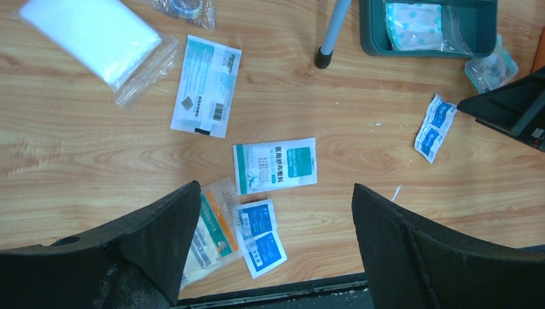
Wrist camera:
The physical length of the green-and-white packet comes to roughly 10 centimeters.
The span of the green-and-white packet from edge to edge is 6 centimeters.
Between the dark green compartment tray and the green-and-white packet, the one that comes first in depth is the green-and-white packet.
